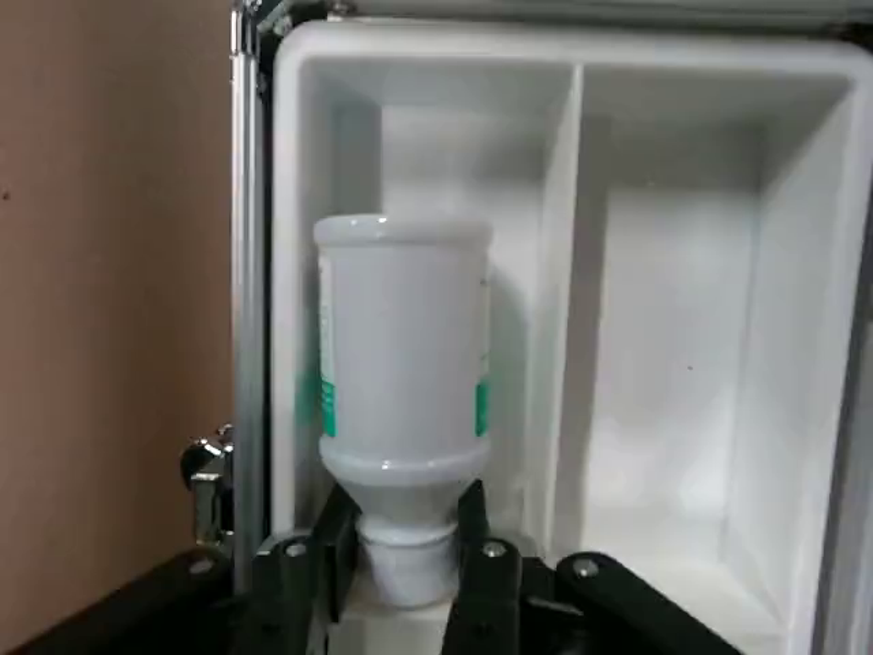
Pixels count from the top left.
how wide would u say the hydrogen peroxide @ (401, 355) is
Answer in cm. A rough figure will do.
Something like 4 cm.
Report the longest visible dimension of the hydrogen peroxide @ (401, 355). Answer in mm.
around 94 mm
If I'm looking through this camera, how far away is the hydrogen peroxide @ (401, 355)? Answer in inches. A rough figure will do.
About 5 in from the camera.
